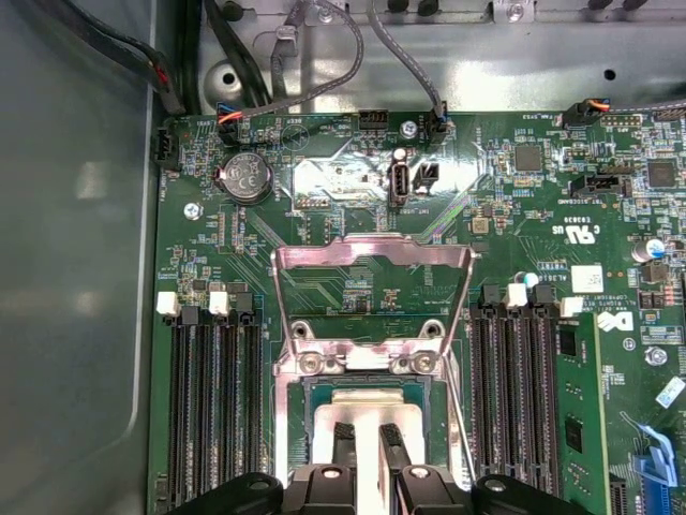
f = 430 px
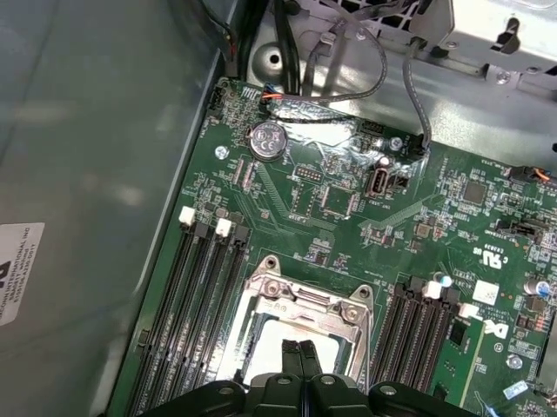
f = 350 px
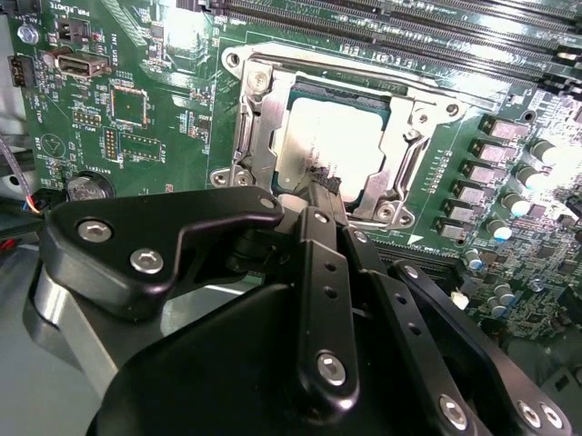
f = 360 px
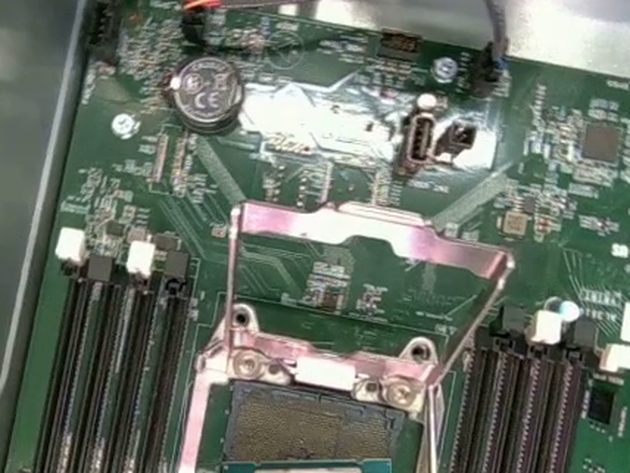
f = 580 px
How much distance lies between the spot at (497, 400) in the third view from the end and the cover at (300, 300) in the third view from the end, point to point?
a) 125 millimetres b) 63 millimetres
a
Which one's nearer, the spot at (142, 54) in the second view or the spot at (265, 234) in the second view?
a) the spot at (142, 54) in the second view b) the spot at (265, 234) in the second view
a
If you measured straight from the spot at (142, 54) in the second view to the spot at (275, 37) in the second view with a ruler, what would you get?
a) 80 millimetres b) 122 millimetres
b
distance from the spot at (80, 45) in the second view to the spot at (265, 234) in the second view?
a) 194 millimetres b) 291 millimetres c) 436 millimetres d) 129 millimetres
d
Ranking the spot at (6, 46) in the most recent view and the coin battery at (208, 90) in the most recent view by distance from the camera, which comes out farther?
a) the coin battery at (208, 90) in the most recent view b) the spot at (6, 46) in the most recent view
a
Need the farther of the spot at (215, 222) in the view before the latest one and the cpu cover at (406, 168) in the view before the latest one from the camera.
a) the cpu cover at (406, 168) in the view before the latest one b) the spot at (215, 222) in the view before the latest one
a
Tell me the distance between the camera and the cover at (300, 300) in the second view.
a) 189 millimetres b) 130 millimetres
a
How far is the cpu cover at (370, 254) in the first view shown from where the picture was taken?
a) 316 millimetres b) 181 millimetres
b
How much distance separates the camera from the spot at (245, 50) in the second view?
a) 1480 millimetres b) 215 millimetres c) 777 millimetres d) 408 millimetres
b
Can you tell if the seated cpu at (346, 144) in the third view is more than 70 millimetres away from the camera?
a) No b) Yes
b
